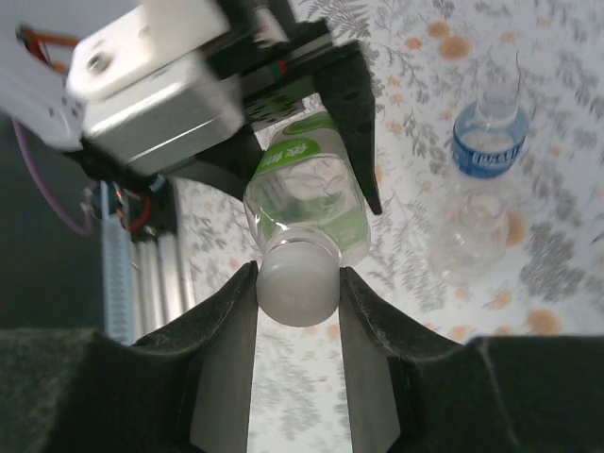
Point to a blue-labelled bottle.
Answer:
(489, 127)

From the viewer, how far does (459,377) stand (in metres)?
0.043

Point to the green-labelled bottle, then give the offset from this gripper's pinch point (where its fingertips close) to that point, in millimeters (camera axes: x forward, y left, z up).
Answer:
(307, 203), offset (17, -3, 29)

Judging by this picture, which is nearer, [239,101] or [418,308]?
[239,101]

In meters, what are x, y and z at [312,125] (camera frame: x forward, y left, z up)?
(0.207, -0.005, 0.056)

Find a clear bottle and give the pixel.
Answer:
[469, 230]

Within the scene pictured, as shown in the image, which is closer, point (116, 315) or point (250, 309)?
point (250, 309)

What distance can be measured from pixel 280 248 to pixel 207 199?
40.7 centimetres

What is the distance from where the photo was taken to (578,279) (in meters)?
0.375

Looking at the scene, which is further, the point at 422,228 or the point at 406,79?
the point at 406,79

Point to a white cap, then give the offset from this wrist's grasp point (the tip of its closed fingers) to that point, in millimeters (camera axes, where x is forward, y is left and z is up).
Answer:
[297,294], offset (-14, 0, -6)

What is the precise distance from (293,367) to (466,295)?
8.12 inches

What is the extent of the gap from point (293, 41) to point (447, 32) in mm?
462

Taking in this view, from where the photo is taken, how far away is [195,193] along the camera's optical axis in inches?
20.89

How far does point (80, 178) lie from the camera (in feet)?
1.947

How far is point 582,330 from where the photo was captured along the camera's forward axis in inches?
14.18

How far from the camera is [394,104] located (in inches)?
19.58

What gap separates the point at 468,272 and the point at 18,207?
685 millimetres

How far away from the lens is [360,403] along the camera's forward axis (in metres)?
0.092

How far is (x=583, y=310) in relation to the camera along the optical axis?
0.365 meters

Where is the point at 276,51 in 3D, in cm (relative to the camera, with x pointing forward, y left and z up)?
(14.8, 1.1, 6.9)
